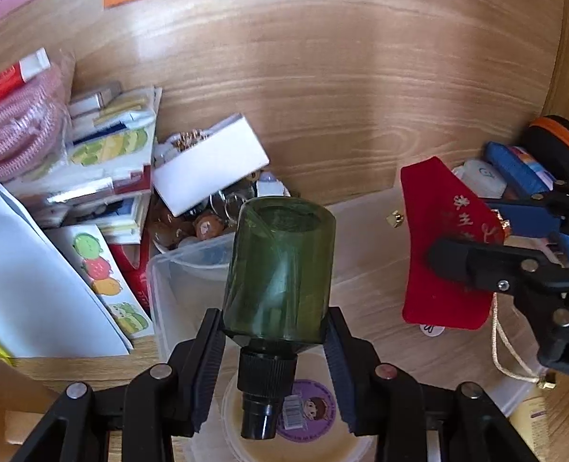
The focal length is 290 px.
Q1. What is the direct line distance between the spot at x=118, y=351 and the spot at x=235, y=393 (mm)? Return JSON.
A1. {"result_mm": 125}

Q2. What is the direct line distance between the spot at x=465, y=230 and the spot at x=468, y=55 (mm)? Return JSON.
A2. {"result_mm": 245}

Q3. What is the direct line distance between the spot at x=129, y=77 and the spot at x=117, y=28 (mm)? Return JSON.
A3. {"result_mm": 42}

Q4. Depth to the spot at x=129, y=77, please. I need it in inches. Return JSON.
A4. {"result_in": 6.9}

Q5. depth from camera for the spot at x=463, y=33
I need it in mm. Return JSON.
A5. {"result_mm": 202}

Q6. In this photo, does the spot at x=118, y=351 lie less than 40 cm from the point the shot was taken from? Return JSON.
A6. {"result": true}

